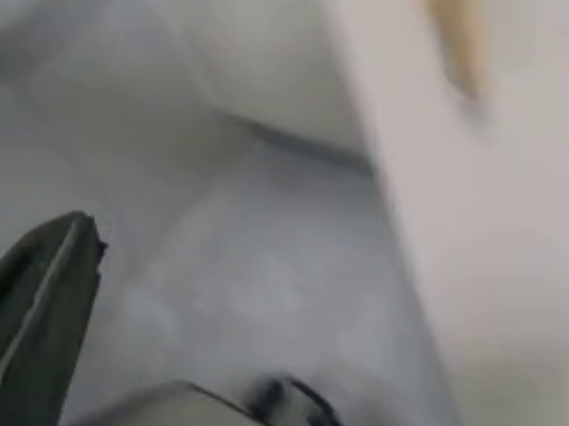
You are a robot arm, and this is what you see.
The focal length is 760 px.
[request] Looking at this photo, would you say point (376, 408) is nearer to the camera than point (51, 199)?
[reply] Yes.
[request] What's the camera's distance to point (187, 187)? A rough figure will do.
[reply] 108 centimetres.
[request] I need the actual distance from point (376, 408) to point (187, 187), not the on-screen one. A rough figure will do.
[reply] 45 centimetres.
